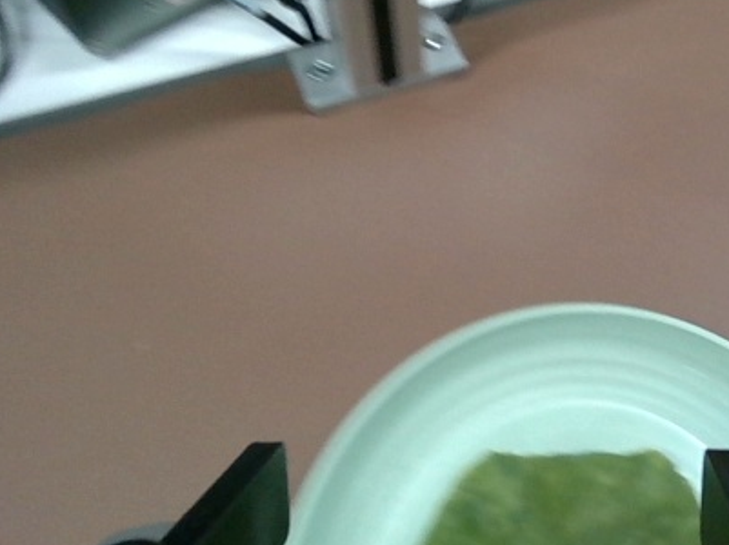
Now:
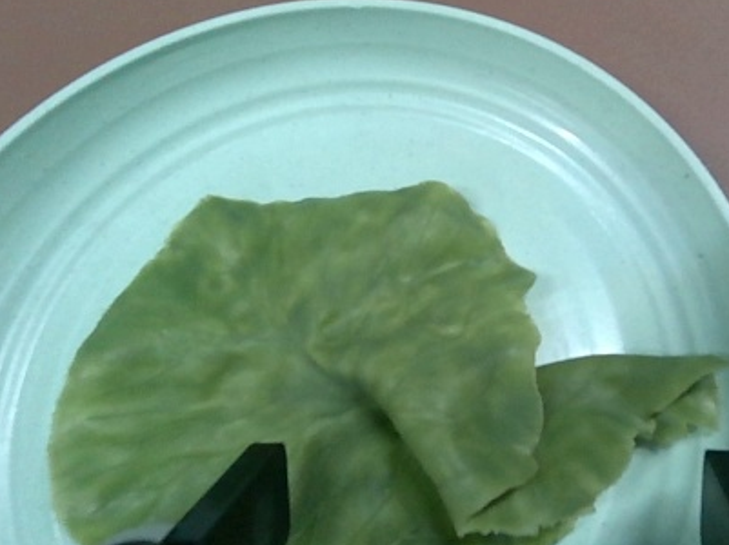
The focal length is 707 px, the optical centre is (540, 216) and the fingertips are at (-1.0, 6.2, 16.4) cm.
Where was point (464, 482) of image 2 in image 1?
out of view
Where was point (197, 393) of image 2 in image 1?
out of view
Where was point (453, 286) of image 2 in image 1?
[674, 539]
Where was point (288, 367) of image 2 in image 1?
out of view
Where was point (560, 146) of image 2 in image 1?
out of view
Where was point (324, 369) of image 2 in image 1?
out of view
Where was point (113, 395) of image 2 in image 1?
out of view
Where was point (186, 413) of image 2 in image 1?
out of view
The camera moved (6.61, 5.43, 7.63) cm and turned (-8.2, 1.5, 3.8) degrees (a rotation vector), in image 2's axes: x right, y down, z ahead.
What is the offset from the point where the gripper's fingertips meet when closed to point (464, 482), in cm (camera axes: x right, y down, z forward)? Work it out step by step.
Match in image 1: out of view, so can't triangulate
Estimated depth ≈ 14.4 cm
Right of the camera = (x - centre x) × depth / focal length = (464 - 540) × 14.4 / 707 = -1.5 cm
Down from the camera = (y - centre y) × depth / focal length = (482 - 216) × 14.4 / 707 = 5.4 cm
Offset = (right, down, depth) - fingertips = (-1.5, 5.4, 14.4) - (-1.0, 6.2, 16.4) = (-0.5, -0.8, -2.0) cm
If I closed now, would that point be between the fingertips? yes
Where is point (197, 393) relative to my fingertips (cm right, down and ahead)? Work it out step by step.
Match in image 1: out of view, so can't triangulate
Estimated depth ≈ 16.2 cm
Right of the camera = (x - centre x) × depth / focal length = (197 - 540) × 16.2 / 707 = -7.9 cm
Down from the camera = (y - centre y) × depth / focal length = (393 - 216) × 16.2 / 707 = 4.1 cm
Offset = (right, down, depth) - fingertips = (-7.9, 4.1, 16.2) - (-1.0, 6.2, 16.4) = (-6.9, -2.1, -0.2) cm
If I closed now, would that point be between the fingertips? no
